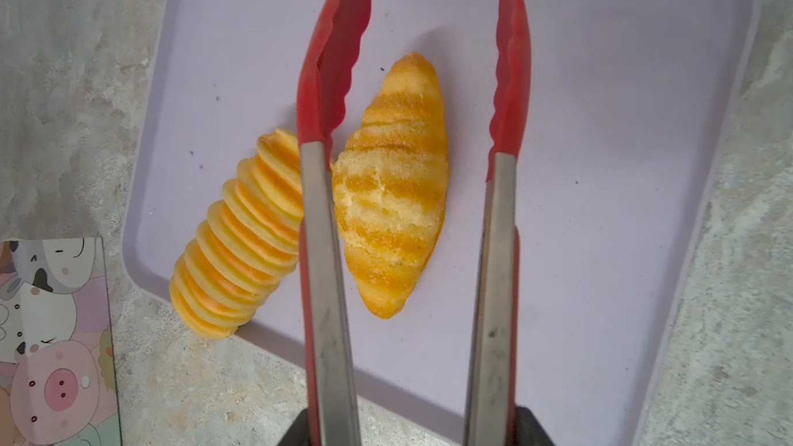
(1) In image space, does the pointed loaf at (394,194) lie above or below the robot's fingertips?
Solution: above
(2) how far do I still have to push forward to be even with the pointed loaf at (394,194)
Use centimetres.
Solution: 11.9 cm
